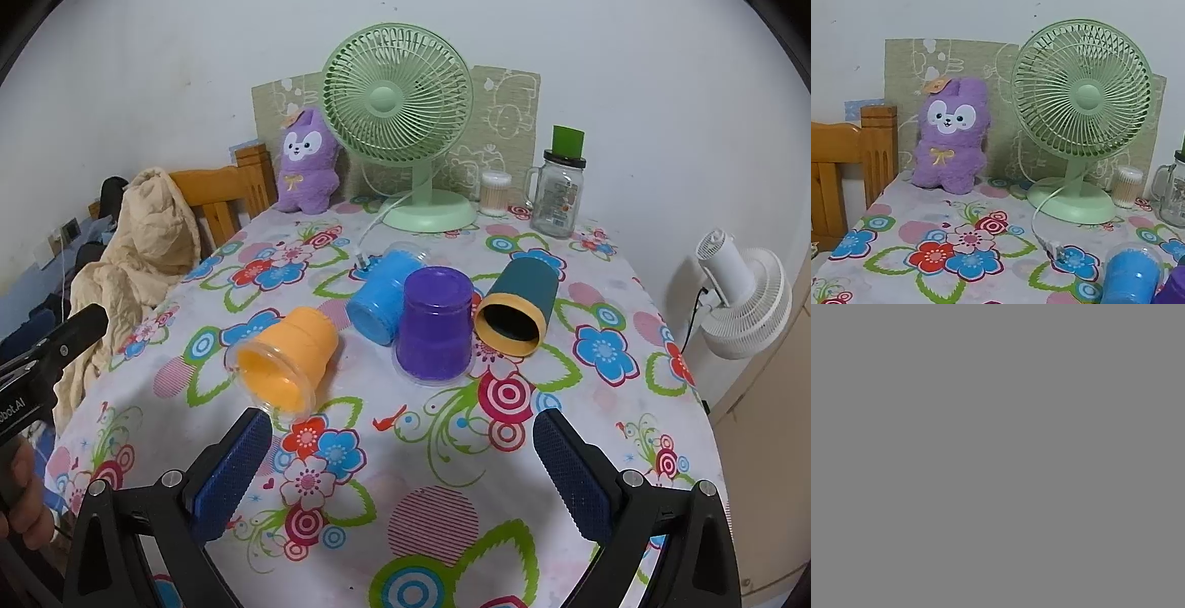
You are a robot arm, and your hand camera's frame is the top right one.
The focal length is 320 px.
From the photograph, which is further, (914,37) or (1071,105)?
(914,37)

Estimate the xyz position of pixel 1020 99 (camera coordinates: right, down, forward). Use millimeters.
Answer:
(34, -77, 471)

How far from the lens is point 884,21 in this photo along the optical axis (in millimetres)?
605

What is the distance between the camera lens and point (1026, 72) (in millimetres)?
453

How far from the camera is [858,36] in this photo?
2.006 feet

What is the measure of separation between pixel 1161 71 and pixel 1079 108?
0.334m

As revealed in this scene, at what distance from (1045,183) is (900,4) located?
469 millimetres

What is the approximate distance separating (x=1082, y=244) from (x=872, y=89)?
513 mm

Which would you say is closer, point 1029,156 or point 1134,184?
point 1134,184

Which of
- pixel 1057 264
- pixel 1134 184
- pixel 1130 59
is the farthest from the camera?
pixel 1134 184

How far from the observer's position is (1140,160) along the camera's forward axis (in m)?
0.676

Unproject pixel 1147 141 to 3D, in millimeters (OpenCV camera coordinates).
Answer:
(334, -38, 665)

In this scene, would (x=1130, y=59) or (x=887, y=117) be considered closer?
(x=1130, y=59)

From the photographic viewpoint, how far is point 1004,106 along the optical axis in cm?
65.3

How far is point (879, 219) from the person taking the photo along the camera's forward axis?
45.5cm

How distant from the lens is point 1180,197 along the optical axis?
1.805 ft

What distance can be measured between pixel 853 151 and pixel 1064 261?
477 mm

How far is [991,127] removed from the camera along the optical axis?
666 mm

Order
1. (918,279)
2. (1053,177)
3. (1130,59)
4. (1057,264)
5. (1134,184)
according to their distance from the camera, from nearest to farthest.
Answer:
(918,279)
(1057,264)
(1130,59)
(1134,184)
(1053,177)

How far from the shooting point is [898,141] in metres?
0.671

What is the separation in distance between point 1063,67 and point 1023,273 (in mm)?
282

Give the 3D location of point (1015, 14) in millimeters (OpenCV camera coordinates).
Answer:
(41, -281, 606)

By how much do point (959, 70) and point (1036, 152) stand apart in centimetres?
23.2
